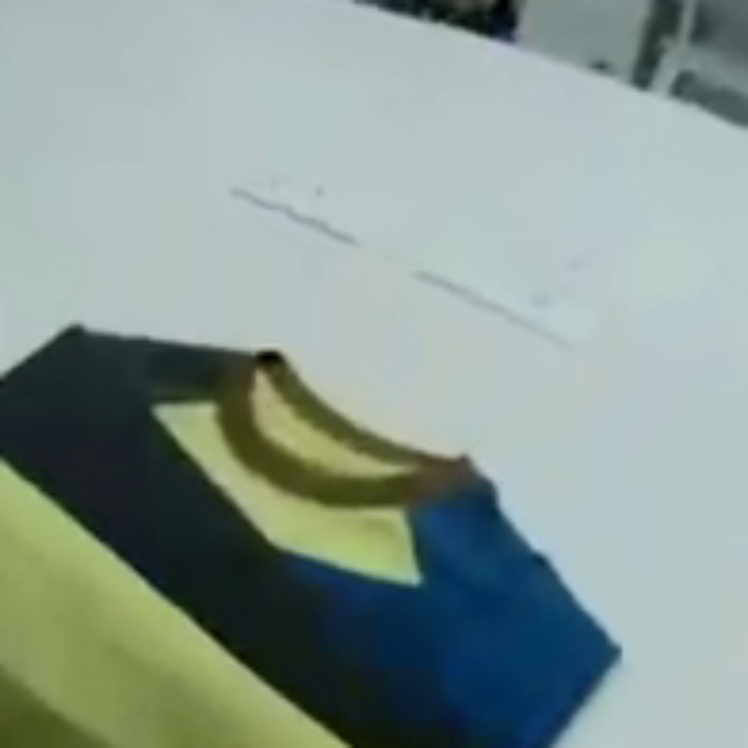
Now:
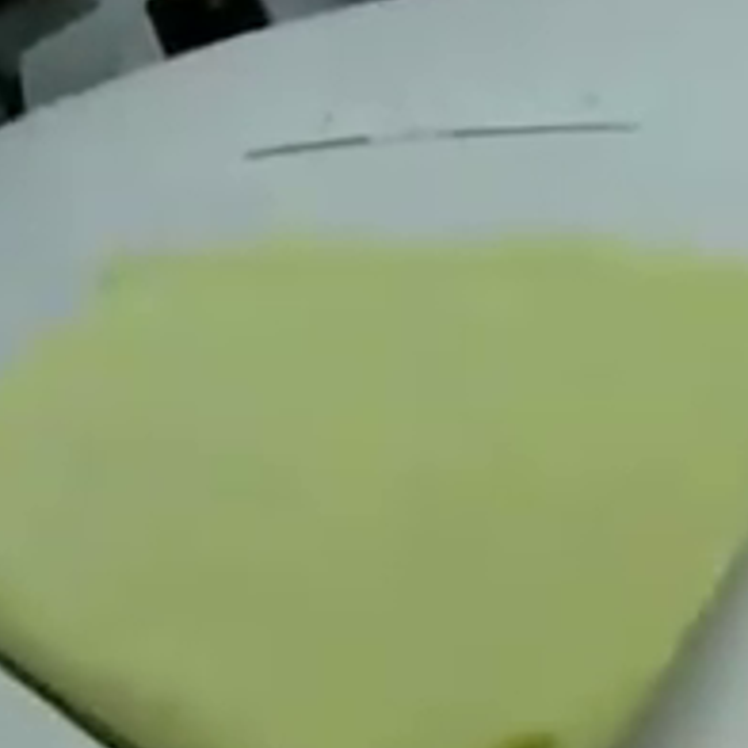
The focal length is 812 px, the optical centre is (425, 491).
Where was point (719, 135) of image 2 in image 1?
[635, 384]
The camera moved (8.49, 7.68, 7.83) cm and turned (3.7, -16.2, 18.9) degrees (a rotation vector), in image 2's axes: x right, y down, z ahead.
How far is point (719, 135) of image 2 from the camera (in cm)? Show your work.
Match in image 1: (635, 384)
Lens distortion: too large to triangulate
Estimated depth: about 34.1 cm
